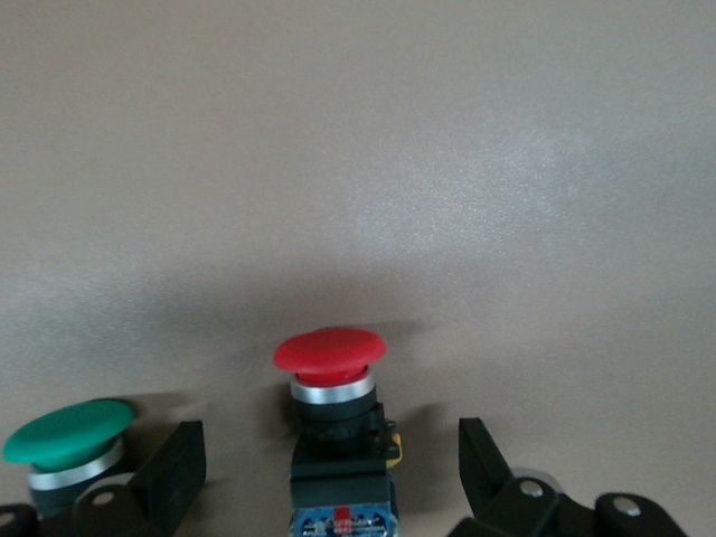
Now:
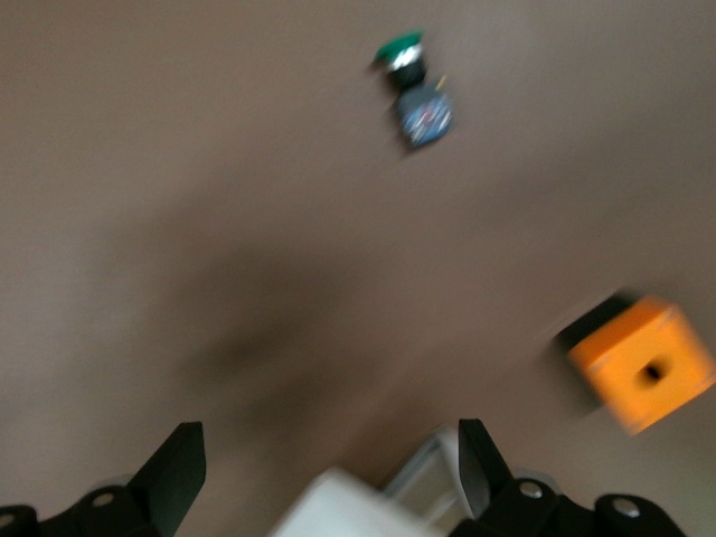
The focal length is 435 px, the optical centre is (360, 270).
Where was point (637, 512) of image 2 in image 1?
on the gripper
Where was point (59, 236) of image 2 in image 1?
out of view
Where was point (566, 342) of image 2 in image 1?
out of view
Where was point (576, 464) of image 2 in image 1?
out of view
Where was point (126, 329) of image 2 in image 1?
out of view
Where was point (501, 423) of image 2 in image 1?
out of view
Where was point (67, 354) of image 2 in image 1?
out of view
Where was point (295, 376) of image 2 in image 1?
out of view
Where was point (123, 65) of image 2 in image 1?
out of view
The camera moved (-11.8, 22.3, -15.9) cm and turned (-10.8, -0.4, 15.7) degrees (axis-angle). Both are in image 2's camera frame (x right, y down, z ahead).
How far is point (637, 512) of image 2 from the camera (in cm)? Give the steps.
In image 1: it moves with the camera, so can't triangulate
Depth: about 9.2 cm
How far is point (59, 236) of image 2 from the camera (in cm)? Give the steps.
In image 1: out of view, so can't triangulate
Depth: about 37.2 cm
